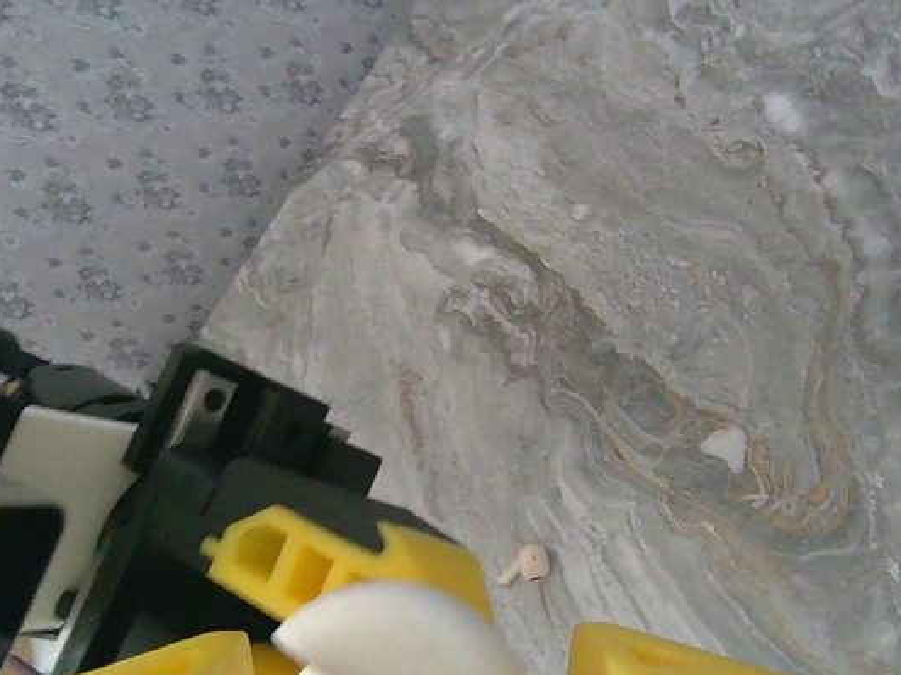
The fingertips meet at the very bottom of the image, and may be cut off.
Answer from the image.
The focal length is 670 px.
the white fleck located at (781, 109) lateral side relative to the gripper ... Right
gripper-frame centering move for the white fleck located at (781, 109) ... Right: 0.193 m, then up: 0.067 m
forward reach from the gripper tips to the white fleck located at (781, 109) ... 0.299 m
